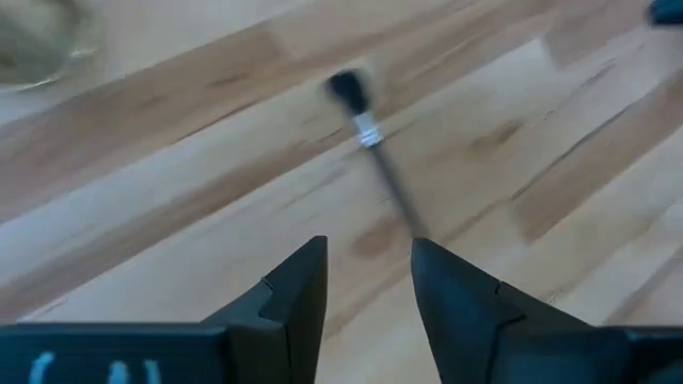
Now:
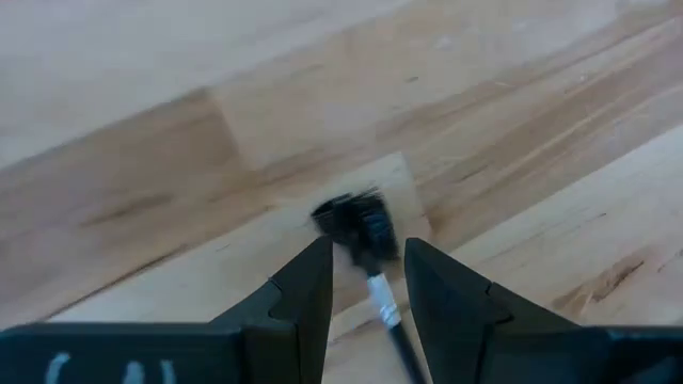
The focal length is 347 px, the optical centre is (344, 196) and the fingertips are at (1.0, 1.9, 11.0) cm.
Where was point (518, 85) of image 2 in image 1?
[428, 21]
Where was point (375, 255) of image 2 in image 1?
[357, 108]
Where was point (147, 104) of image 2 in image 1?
[240, 27]
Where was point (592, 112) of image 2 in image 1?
[469, 37]
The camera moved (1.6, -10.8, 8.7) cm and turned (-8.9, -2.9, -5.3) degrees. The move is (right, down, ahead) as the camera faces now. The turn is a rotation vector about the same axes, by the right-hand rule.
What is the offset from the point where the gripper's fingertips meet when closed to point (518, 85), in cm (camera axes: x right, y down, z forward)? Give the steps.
Match in image 1: (428, 21)
Lens distortion: small
Corrected for the turn = (428, 21) rotated by (8.9, 2.9, 5.3) degrees = (477, -46)
Shift in y = -46 − 85 = -131 px
Pixels from centre = -46 − 196 = -242 px
Depth = (focal length × move down − pixels from centre × move ahead) ÷ shift = (347 × (-10.8) − (-242) × 8.7) ÷ (-131) = (-3747.6 − (-2105.4)) ÷ (-131) = -1642.2 ÷ (-131) = 12.5 cm
Right of the camera = (x − centre x) × depth ÷ focal length = (518 − 344) × 12.5 ÷ 347 = 6.3 cm
Down from the camera = (y − centre y) × depth ÷ focal length = (85 − 196) × 12.5 ÷ 347 = -4.0 cm
Offset = (right, down, depth) − fingertips = (6.3, -4.0, 12.5) − (1.0, 1.9, 11.0) = (5.3, -5.9, 1.5) cm
Between the fingers? no
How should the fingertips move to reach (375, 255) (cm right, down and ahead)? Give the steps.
Match in image 1: (357, 108)
Lens distortion: small
Corrected for the turn = (357, 108) rotated by (8.9, 2.9, 5.3) degrees = (387, 50)
Shift in y = 50 − 255 = -205 px
Pixels from centre = 50 − 196 = -146 px
Depth = (focal length × move down − pixels from centre × move ahead) ÷ shift = (347 × (-10.8) − (-146) × 8.7) ÷ (-205) = (-3747.6 − (-1270.2)) ÷ (-205) = -2477.4 ÷ (-205) = 12.1 cm
Right of the camera = (x − centre x) × depth ÷ focal length = (375 − 344) × 12.1 ÷ 347 = 1.1 cm
Down from the camera = (y − centre y) × depth ÷ focal length = (255 − 196) × 12.1 ÷ 347 = 2.1 cm
Offset = (right, down, depth) − fingertips = (1.1, 2.1, 12.1) − (1.0, 1.9, 11.0) = (0.1, 0.2, 1.1) cm
Between the fingers? maybe
